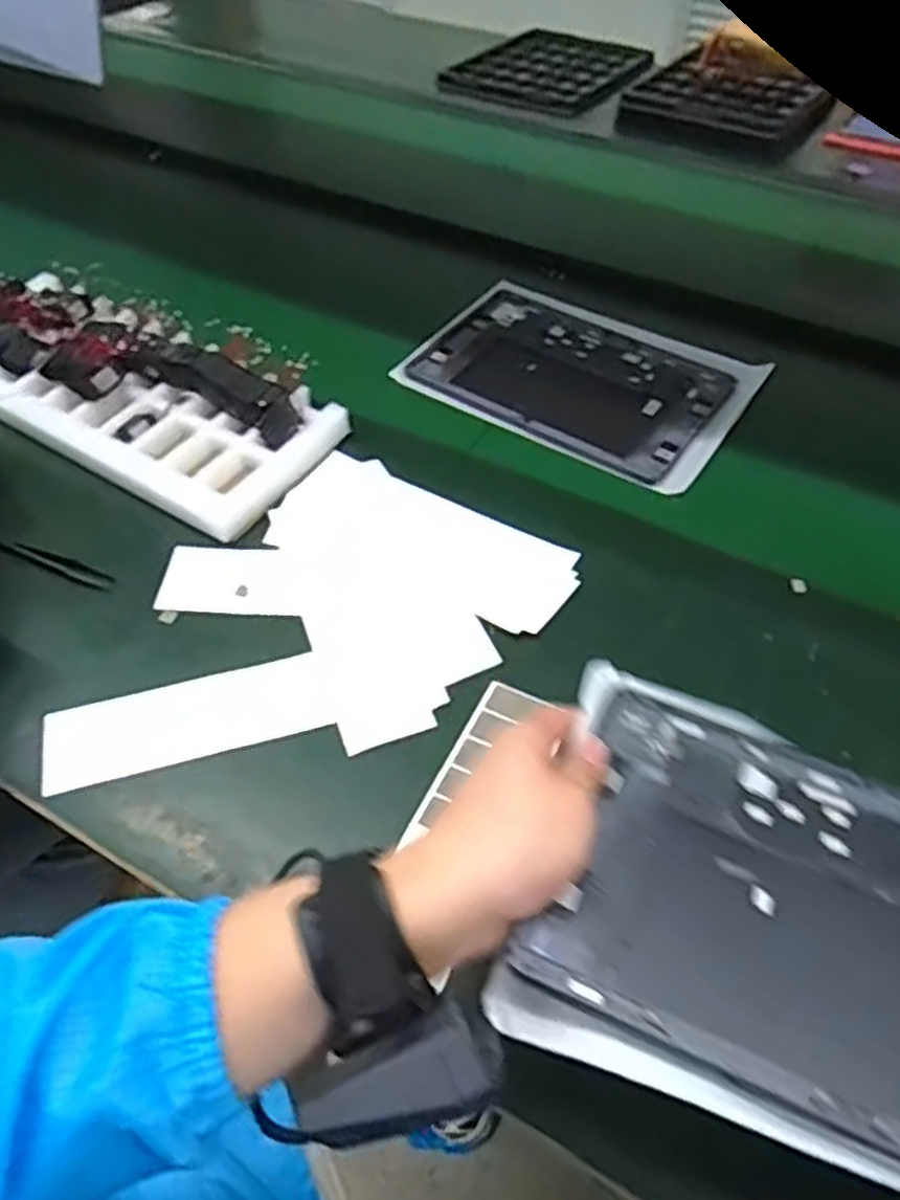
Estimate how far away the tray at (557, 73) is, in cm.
127.7
